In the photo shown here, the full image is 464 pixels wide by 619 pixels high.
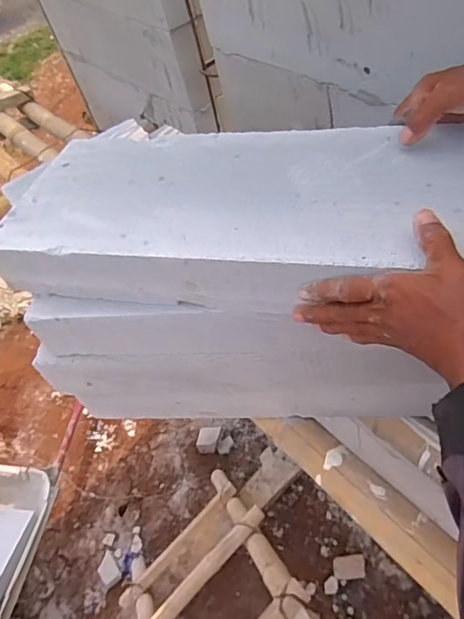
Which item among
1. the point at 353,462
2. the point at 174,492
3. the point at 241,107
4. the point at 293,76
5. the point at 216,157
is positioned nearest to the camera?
the point at 216,157

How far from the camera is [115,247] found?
479 millimetres

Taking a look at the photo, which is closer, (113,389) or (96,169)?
(96,169)

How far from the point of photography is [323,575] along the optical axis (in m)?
2.30

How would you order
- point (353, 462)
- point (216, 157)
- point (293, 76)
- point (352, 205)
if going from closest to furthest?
point (352, 205), point (216, 157), point (353, 462), point (293, 76)

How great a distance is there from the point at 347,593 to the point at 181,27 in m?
2.22

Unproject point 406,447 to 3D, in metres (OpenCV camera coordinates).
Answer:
(0.209, 0.158, 0.624)

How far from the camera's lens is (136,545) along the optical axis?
2.49 meters

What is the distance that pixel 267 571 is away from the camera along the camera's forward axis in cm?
151.3

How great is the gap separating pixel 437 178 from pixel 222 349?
28.0 centimetres

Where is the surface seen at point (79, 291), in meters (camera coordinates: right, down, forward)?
(-0.165, -0.024, 0.559)

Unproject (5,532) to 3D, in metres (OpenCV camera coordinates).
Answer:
(-0.874, 0.836, 2.179)

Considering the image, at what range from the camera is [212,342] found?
549mm

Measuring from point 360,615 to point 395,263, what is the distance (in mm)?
2223

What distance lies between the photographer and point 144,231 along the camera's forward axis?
0.48 meters

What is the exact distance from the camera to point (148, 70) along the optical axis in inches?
47.11

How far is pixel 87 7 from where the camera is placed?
4.019 ft

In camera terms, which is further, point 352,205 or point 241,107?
point 241,107

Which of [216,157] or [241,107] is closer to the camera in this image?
[216,157]

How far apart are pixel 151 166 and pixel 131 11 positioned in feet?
2.43

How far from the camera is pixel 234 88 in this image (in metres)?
0.95

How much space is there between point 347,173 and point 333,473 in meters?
0.35

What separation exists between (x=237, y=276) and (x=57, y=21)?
1422 mm
